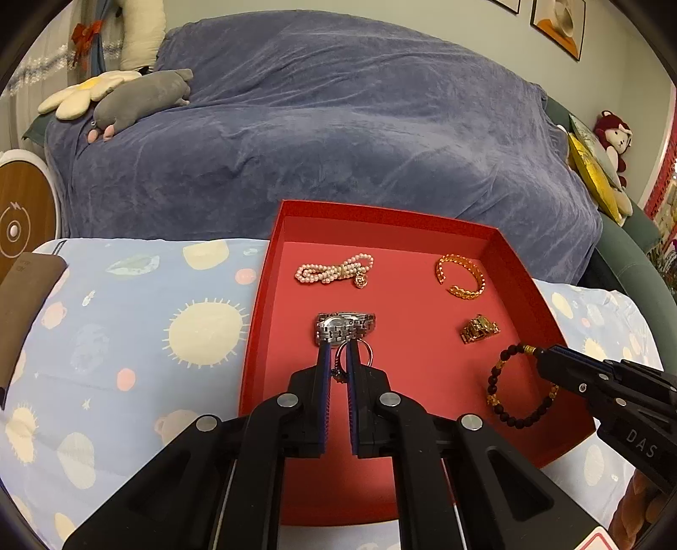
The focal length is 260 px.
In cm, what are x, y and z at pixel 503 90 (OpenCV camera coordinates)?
(81.0, -96.1, 83.8)

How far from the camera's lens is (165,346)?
164mm

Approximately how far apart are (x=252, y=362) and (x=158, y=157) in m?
0.708

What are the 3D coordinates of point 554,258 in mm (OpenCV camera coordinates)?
(798, -97, 729)

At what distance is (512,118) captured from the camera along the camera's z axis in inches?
33.25

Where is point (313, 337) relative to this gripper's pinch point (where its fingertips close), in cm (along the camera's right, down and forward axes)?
(-2.0, 0.5, 6.3)

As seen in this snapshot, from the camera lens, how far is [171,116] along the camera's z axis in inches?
23.16

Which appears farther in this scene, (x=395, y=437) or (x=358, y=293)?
(x=358, y=293)

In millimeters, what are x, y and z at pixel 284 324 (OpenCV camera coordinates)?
(-43, 31, 197)

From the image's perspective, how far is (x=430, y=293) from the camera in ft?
0.796

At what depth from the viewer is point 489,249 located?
0.271 meters

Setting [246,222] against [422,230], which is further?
[246,222]

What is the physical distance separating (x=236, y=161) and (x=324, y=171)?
8.84 inches

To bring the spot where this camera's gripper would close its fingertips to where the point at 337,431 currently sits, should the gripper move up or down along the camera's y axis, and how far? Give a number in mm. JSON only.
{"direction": "down", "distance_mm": 59}

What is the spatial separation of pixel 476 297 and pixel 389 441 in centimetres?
21.9

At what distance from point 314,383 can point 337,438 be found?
0.081 m

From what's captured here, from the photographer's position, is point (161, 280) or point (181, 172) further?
point (181, 172)

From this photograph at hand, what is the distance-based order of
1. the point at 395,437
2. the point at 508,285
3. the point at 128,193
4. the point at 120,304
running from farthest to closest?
1. the point at 128,193
2. the point at 508,285
3. the point at 120,304
4. the point at 395,437

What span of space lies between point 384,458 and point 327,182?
1.959 ft

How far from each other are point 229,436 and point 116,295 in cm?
21.3

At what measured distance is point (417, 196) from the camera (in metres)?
0.631

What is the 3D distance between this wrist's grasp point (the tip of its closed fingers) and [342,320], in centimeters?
6.1

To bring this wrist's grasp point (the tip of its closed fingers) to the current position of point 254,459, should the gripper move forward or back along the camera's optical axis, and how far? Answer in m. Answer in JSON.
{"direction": "back", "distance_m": 0.078}

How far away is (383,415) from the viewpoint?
0.074 m

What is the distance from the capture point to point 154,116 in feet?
1.944

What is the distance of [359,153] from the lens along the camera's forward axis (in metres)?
0.583

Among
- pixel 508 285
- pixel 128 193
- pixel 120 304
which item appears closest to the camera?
pixel 120 304
